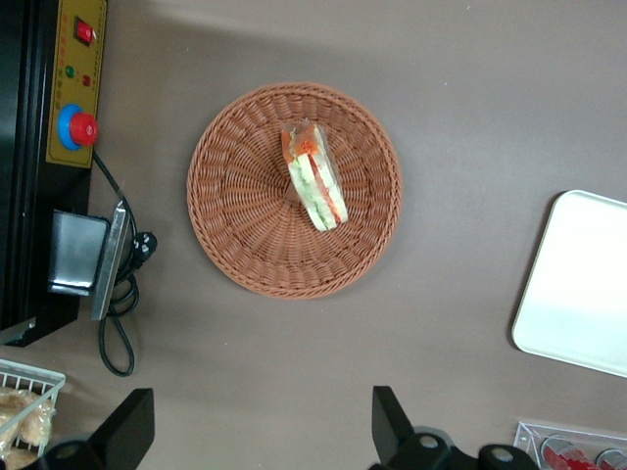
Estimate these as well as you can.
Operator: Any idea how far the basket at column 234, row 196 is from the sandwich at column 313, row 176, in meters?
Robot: 0.152 m or so.
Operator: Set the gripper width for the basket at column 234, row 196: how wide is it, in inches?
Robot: My estimate is 11.4 in.
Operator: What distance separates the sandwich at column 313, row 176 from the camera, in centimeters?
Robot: Its depth is about 45.1 cm.
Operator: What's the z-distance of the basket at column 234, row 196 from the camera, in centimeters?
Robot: Roughly 54.9 cm from the viewpoint.
